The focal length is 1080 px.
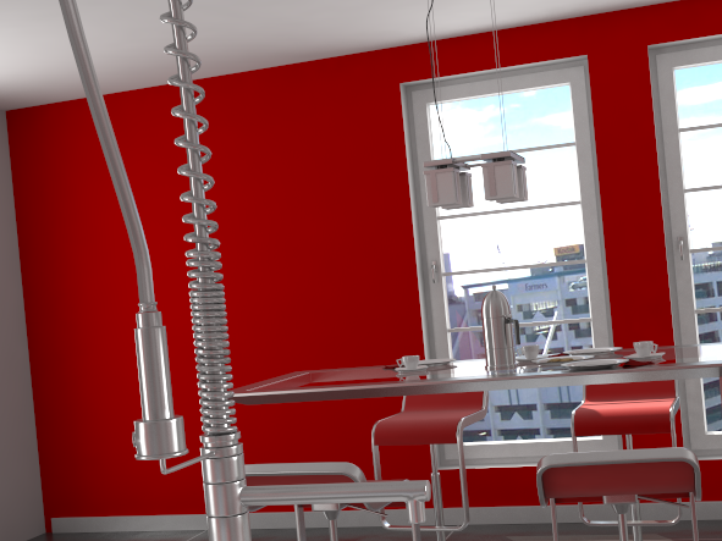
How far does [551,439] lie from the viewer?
5.78 meters

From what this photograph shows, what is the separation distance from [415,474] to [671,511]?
4.41 feet

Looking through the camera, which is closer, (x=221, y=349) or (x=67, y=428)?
(x=221, y=349)

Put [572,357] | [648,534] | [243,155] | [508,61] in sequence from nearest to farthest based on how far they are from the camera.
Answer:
[572,357]
[648,534]
[508,61]
[243,155]

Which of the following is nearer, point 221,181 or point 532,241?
point 532,241

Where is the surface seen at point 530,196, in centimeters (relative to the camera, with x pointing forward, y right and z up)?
(580, 91, 40)

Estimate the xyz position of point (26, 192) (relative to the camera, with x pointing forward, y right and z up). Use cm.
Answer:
(661, -204, 48)

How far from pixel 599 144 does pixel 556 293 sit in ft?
2.66

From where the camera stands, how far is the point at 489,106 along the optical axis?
5.86m

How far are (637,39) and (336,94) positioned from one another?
1.62 meters

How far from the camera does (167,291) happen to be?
20.8ft

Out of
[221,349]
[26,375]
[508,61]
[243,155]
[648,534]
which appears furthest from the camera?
[26,375]

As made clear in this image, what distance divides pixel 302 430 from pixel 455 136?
185 centimetres

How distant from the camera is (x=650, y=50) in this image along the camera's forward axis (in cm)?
561

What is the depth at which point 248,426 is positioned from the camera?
6.18 metres

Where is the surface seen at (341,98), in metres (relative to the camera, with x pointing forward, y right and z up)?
(5.99, -0.11, 0.95)

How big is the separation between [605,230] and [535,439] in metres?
1.18

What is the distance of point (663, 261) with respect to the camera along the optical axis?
5.47 meters

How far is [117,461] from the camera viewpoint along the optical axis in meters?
6.45

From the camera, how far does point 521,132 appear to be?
5809mm

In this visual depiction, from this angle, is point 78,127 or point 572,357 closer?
point 572,357

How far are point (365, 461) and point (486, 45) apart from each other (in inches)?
92.0

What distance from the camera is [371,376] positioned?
385cm
